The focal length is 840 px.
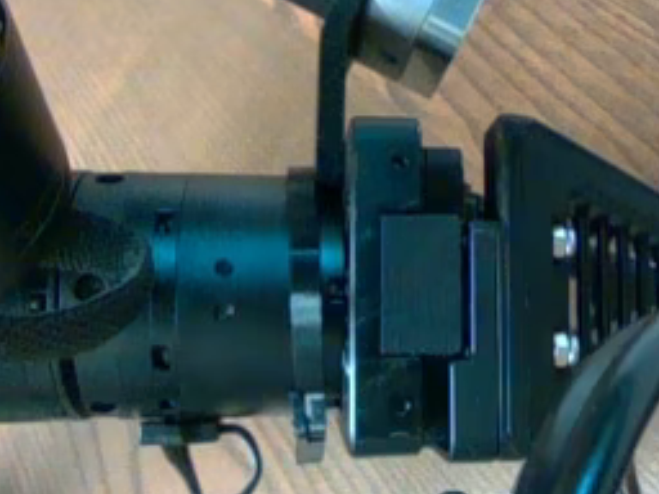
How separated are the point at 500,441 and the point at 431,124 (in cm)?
28.7

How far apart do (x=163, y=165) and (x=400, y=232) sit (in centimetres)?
41.4

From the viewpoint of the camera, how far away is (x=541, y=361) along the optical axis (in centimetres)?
15.3

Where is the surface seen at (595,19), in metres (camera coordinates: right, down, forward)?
(0.125, -0.107, 0.379)

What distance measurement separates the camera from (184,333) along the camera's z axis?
0.174 metres

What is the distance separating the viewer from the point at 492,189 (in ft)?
0.521

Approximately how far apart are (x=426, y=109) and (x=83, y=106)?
12.01 inches

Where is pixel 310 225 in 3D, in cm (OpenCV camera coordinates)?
(-0.3, -0.4, 17.5)

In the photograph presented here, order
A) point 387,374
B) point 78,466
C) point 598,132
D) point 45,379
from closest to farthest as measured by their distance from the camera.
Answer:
point 387,374
point 45,379
point 598,132
point 78,466

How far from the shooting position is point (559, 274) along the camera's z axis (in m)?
0.158

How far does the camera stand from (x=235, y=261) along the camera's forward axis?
0.571 ft

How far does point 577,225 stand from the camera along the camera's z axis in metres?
0.161

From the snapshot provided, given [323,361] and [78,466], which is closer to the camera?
[323,361]

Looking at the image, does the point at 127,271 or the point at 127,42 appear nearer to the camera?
the point at 127,271

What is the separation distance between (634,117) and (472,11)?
19.2 cm

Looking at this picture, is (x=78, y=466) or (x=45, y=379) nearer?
(x=45, y=379)

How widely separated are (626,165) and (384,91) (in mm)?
154

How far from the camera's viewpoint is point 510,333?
152 mm

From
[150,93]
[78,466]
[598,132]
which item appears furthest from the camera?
[150,93]

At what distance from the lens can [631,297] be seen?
0.543 feet

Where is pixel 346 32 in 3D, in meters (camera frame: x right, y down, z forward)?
(0.005, -0.046, 0.184)

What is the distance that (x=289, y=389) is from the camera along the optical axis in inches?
6.97

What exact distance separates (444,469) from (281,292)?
200 mm
